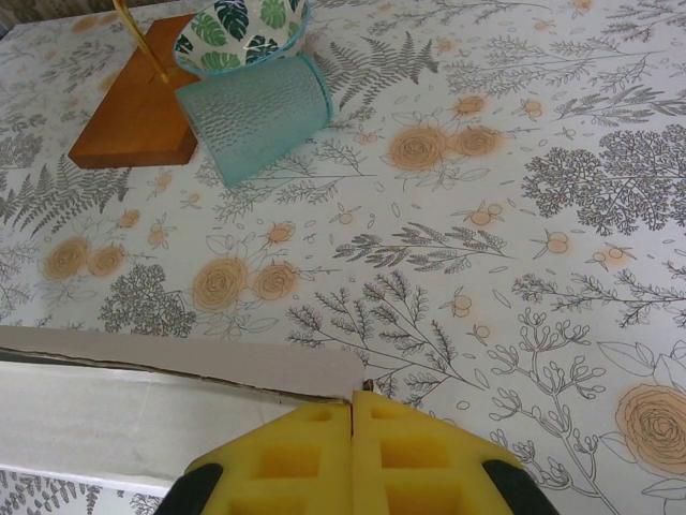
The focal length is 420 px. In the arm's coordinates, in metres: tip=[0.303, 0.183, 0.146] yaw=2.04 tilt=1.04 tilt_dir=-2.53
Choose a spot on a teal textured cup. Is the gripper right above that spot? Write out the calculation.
Teal textured cup: pixel (249, 115)
Spot straight below the gripper: (415, 476)
Error right in the picture ≈ -0.082 m
Error up in the picture ≈ 0.215 m
Picture right, in the arm's axes = (cos(yaw), sin(yaw)) = (cos(2.04), sin(2.04)) = (-0.452, 0.892)
Picture up, in the arm's axes = (-sin(yaw), cos(yaw)) = (-0.892, -0.452)
Move = error right × picture right + error up × picture up = -0.082 × (-0.452, 0.892) + 0.215 × (-0.892, -0.452) = (-0.155, -0.170) m
New position = tip + move = (0.303, 0.183) + (-0.155, -0.170) = (0.148, 0.013) m
Length of the move = √((-0.155)² + (-0.170)²) = 0.230 m
Lined up (within 0.02 m)? 0.230 ≥ 0.02, so no
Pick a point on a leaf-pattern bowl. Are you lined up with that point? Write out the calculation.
Leaf-pattern bowl: pixel (232, 34)
Spot straight below the gripper: (415, 476)
Error right in the picture ≈ -0.129 m
Error up in the picture ≈ 0.376 m
Picture right, in the arm's axes = (cos(yaw), sin(yaw)) = (cos(2.04), sin(2.04)) = (-0.452, 0.892)
Picture up, in the arm's axes = (-sin(yaw), cos(yaw)) = (-0.892, -0.452)
Move = error right × picture right + error up × picture up = -0.129 × (-0.452, 0.892) + 0.376 × (-0.892, -0.452) = (-0.277, -0.285) m
New position = tip + move = (0.303, 0.183) + (-0.277, -0.285) = (0.026, -0.102) m
Length of the move = √((-0.277)² + (-0.285)²) = 0.397 m
Lined up (within 0.02 m)? 0.397 ≥ 0.02, so no
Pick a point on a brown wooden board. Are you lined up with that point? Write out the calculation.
Brown wooden board: pixel (139, 128)
Spot straight below the gripper: (415, 476)
Error right in the picture ≈ -0.214 m
Error up in the picture ≈ 0.286 m
Picture right, in the arm's axes = (cos(yaw), sin(yaw)) = (cos(2.04), sin(2.04)) = (-0.452, 0.892)
Picture up, in the arm's axes = (-sin(yaw), cos(yaw)) = (-0.892, -0.452)
Move = error right × picture right + error up × picture up = -0.214 × (-0.452, 0.892) + 0.286 × (-0.892, -0.452) = (-0.158, -0.320) m
New position = tip + move = (0.303, 0.183) + (-0.158, -0.320) = (0.145, -0.137) m
Length of the move = √((-0.158)² + (-0.320)²) = 0.357 m
Lined up (within 0.02 m)? 0.357 ≥ 0.02, so no
